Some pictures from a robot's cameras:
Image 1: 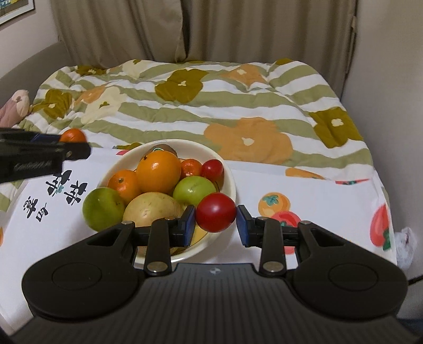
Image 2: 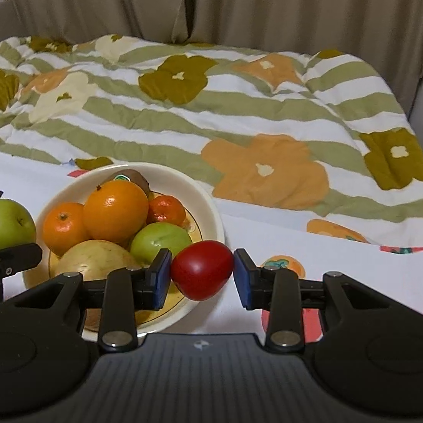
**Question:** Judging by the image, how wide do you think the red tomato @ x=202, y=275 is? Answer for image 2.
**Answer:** About 30 millimetres

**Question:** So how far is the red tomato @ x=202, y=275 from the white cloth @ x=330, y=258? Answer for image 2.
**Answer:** About 190 millimetres

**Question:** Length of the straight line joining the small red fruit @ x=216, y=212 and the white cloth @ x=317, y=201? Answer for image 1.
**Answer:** About 202 millimetres

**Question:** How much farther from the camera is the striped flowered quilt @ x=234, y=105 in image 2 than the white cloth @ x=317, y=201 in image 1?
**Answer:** 453 millimetres

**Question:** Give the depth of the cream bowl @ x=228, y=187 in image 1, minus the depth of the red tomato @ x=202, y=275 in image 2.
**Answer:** 126 millimetres

